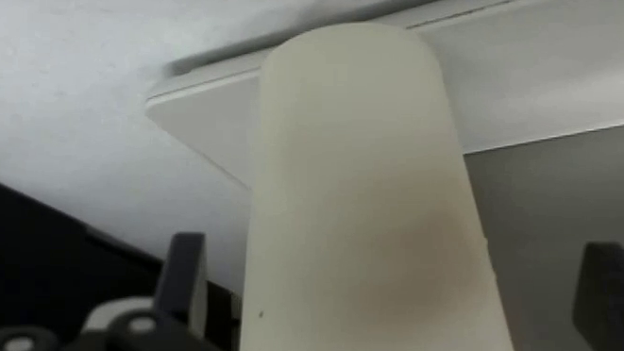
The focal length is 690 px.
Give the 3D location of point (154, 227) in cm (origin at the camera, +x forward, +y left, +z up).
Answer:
(43.8, 10.1, -3.4)

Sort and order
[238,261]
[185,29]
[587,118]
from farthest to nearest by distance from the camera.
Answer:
1. [238,261]
2. [587,118]
3. [185,29]

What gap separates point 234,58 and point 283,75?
42mm

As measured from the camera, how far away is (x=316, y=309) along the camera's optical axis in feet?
0.566

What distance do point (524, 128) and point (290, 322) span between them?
5.90 inches

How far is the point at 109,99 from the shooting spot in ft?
0.944

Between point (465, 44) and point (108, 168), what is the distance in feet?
0.666

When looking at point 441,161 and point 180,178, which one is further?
point 180,178

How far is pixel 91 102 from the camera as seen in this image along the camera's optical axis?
0.289 m

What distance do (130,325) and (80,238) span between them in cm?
32.6

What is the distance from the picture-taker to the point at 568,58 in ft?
0.776

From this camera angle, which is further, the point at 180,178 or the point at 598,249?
the point at 180,178

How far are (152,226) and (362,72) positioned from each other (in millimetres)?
273

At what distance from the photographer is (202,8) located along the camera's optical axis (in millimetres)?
236

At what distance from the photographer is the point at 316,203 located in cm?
18.6

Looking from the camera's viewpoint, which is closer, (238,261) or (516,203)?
(516,203)

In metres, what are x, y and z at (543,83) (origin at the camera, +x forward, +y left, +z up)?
(0.250, -0.081, 0.032)

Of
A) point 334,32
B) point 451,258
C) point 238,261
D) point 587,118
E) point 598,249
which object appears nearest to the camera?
point 598,249

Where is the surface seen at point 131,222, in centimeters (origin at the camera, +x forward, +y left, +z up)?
(42.9, 11.4, -2.9)

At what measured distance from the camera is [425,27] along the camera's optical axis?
21.7cm

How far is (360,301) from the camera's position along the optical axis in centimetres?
17.1

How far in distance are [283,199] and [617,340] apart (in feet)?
0.291

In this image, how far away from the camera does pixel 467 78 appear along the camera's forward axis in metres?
0.245
